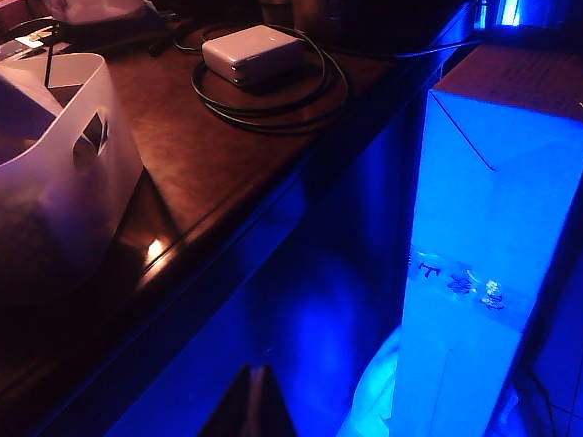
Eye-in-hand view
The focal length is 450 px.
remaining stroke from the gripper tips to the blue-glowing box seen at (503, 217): 0.244m
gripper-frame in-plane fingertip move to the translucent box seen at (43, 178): 0.114m left and 0.024m down
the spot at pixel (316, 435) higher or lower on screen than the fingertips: lower
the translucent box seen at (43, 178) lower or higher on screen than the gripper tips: higher
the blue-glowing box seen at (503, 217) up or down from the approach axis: down
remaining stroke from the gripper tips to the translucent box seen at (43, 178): 0.124m
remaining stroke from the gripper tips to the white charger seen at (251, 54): 0.384m
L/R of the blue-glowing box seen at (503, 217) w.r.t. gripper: right
